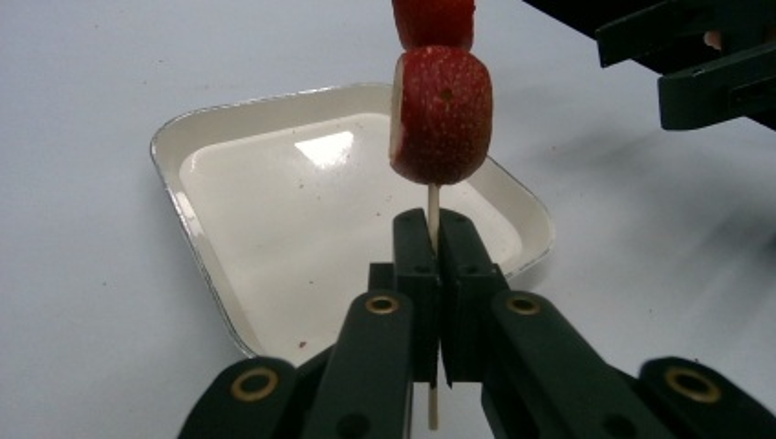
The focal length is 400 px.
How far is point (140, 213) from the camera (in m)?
0.17
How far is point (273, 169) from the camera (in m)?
0.20
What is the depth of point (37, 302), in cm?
13.6
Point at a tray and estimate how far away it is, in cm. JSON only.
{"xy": [290, 194], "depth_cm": 19.0}
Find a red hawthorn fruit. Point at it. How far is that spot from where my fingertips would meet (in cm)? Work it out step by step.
Where the fingertips would meet: pixel (422, 245), depth ≈ 11.4 cm
Red hawthorn fruit: pixel (443, 88), depth ≈ 8.0 cm
Ahead = object depth − fingertip depth = 8.0 − 11.4 = -3.4 cm
Right of the fingertips ≈ 0.2 cm
Down from the fingertips ≈ -3.4 cm
Distance = √(ahead² + right² + down²) = √((-3.4)² + 0.2² + (-3.4)²) = 4.8 cm
